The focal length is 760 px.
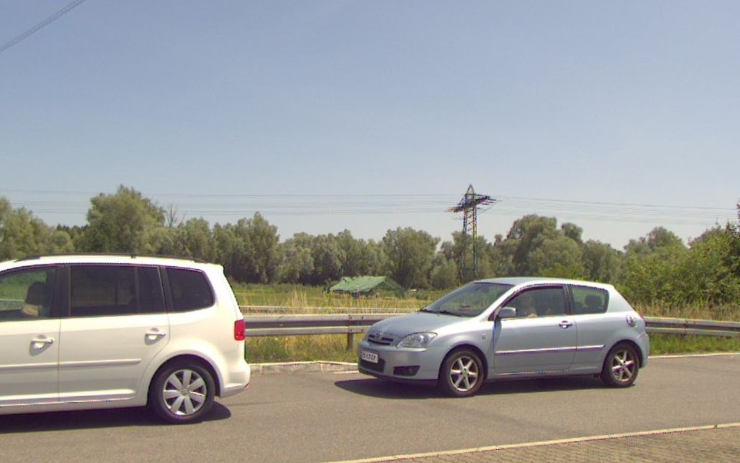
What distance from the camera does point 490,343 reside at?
9663 mm

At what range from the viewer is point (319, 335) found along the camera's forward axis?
1241 centimetres

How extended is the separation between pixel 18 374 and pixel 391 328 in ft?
15.2

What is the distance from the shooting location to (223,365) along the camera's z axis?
7.51m

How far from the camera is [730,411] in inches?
344

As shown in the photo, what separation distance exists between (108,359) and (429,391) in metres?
4.03

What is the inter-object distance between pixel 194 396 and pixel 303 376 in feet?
9.99

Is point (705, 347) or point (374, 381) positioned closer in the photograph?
point (374, 381)

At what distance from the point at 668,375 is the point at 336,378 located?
483 centimetres

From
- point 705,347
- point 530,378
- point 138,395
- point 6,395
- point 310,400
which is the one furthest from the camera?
point 705,347

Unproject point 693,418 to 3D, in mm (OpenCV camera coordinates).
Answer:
(3327, 1874, 8135)

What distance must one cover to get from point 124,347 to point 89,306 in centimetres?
51

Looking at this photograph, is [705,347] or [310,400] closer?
[310,400]

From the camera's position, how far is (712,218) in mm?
30824

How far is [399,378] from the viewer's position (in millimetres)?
10140

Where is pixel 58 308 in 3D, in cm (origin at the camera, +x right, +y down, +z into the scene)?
(-293, 69, 682)

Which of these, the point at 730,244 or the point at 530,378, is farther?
the point at 730,244

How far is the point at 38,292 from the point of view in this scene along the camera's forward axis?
6.89 m

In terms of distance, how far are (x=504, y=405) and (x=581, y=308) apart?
7.84 ft

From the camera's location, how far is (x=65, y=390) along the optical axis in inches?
266

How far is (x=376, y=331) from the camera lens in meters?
9.82

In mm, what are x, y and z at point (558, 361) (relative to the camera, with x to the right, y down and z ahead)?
(2455, 1660, 10208)

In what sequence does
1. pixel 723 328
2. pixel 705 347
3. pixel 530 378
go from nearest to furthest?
pixel 530 378 < pixel 705 347 < pixel 723 328
